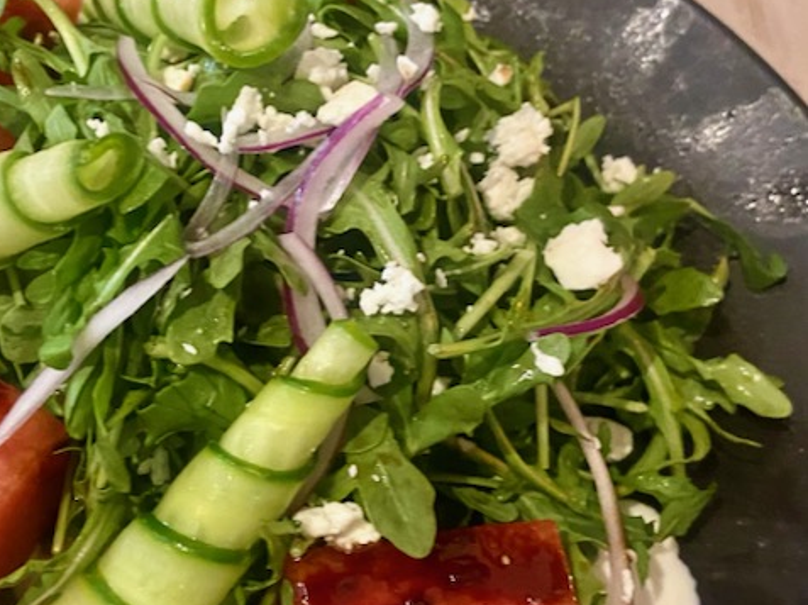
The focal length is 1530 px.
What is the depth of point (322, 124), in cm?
28.6
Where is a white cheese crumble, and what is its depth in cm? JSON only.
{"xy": [337, 526], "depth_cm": 26.6}
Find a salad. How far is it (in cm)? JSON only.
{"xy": [312, 283], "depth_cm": 27.8}
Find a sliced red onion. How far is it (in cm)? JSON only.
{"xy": [614, 531], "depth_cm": 28.3}
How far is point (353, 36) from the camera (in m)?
0.307
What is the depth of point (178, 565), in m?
0.260
